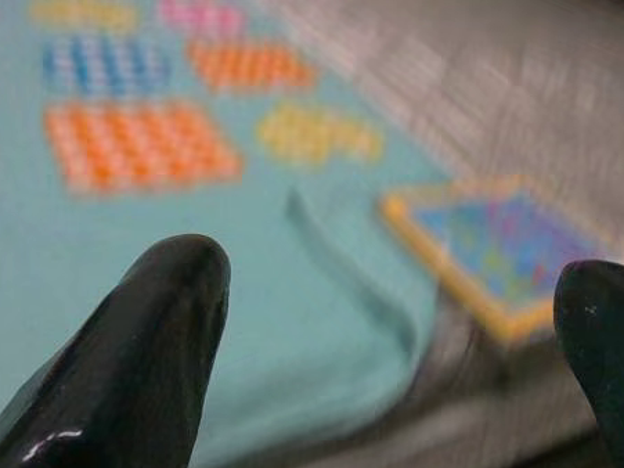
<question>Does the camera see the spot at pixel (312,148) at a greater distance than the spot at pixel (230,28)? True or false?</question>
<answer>false</answer>
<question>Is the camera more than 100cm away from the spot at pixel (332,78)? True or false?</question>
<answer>false</answer>
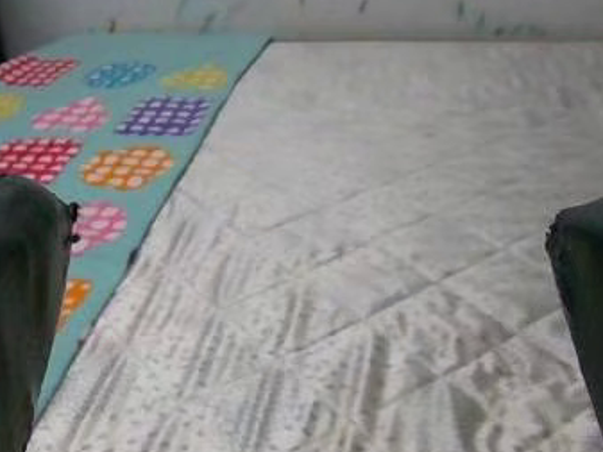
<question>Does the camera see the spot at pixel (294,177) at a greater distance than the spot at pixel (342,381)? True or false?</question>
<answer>true</answer>
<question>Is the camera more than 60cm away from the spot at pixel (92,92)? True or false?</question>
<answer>true</answer>
